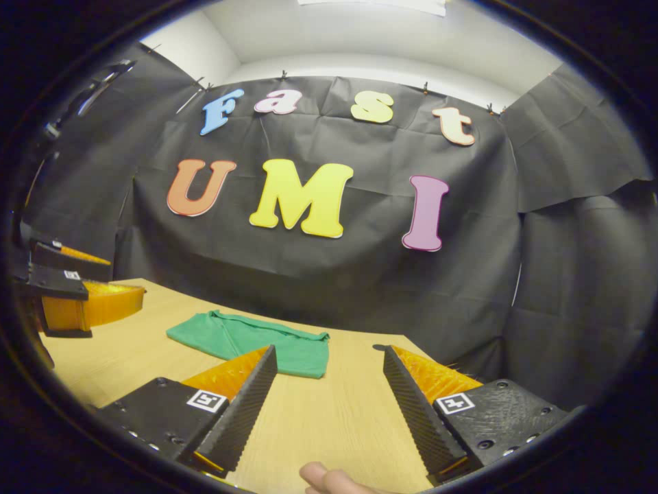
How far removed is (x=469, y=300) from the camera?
2.189 feet

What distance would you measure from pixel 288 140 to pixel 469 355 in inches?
48.33

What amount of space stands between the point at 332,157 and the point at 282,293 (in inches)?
24.08

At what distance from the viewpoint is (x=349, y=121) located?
0.804 meters

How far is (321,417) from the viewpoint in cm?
25.7

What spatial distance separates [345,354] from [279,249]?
1.483ft

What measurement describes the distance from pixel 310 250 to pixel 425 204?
45.5 centimetres

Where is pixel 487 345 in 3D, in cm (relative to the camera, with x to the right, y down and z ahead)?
(62.6, 43.6, 60.7)

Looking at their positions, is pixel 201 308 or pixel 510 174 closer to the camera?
pixel 201 308

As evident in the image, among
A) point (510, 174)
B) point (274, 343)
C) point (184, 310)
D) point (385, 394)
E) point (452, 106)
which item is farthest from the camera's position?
point (452, 106)

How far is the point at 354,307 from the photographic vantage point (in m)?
0.751

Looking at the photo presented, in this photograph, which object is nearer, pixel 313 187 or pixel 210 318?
pixel 210 318

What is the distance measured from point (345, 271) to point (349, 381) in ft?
1.390

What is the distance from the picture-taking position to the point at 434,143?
30.18 inches

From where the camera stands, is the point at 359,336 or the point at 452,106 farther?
the point at 452,106

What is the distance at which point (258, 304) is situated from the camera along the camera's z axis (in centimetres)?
75.3

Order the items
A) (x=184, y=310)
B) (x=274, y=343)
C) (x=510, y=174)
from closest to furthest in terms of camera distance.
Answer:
1. (x=274, y=343)
2. (x=184, y=310)
3. (x=510, y=174)

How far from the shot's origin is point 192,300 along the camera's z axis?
26.27 inches

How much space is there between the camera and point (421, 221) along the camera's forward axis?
2.369 feet

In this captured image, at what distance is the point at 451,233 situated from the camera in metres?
0.718

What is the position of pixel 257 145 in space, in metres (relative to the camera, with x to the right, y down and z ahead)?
(-0.303, -0.485, 0.797)

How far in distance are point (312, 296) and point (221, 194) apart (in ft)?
1.878

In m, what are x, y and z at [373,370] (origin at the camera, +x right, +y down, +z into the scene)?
(0.108, 0.345, 0.454)
